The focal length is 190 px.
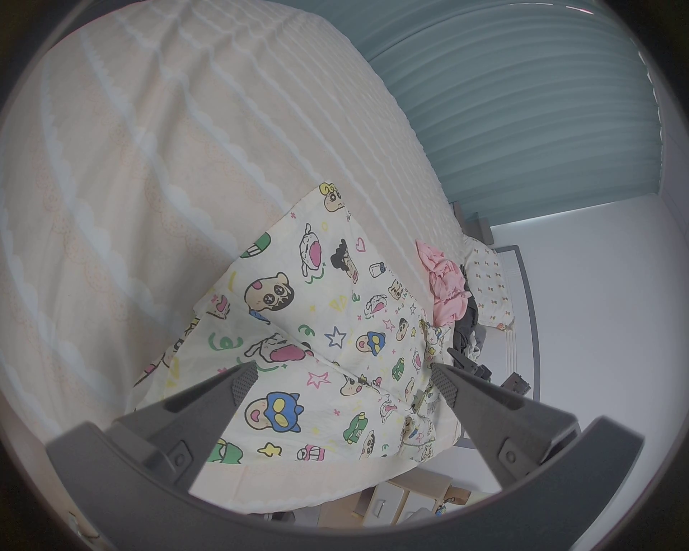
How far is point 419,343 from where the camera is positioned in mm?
404

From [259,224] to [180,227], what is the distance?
0.240ft

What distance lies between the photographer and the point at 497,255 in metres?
1.287

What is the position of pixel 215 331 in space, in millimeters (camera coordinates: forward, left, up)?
(103, 83, -36)

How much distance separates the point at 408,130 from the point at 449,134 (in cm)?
52.6

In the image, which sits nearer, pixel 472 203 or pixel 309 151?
pixel 309 151

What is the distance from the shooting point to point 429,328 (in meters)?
0.413

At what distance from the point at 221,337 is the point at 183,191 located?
12.7cm

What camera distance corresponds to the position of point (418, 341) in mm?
399

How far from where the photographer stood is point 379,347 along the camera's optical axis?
0.273 metres

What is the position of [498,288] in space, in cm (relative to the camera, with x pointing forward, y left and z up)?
(104.7, -106.0, -8.6)

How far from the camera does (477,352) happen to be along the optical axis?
67.6cm

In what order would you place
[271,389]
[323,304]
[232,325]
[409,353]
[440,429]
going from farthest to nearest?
[440,429] > [409,353] > [323,304] > [271,389] > [232,325]

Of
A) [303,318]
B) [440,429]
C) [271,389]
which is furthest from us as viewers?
[440,429]

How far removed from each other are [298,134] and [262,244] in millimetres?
181

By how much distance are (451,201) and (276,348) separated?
6.116ft

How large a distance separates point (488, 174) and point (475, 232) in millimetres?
508

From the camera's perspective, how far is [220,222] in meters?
0.143

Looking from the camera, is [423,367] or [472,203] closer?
[423,367]

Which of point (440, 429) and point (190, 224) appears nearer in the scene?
point (190, 224)

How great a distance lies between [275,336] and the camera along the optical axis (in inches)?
5.41

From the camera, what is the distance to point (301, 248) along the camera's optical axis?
0.202 metres

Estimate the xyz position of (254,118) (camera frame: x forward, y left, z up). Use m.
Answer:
(0.172, 0.109, 0.193)
